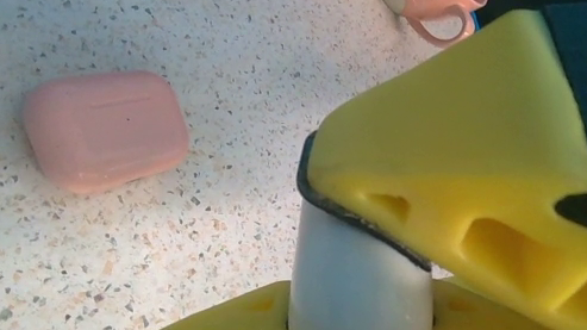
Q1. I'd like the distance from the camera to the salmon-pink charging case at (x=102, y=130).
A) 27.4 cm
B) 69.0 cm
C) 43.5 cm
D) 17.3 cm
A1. D

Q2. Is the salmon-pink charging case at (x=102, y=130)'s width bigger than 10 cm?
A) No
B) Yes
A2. A

